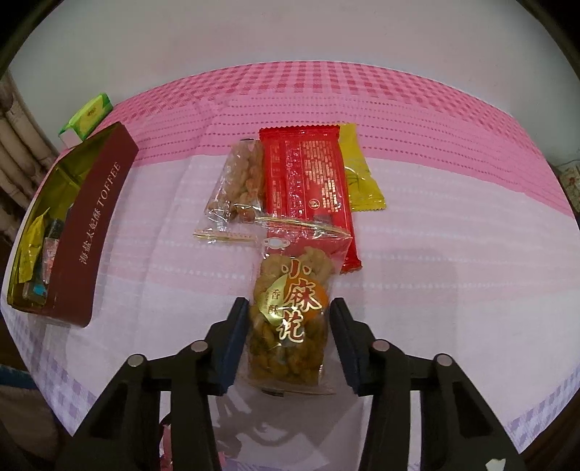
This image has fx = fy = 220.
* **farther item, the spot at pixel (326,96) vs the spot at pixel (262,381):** The spot at pixel (326,96).
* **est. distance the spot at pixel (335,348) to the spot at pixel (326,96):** 27.6 cm.
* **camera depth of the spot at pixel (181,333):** 12.4 cm.
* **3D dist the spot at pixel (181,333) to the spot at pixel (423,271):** 16.5 cm.
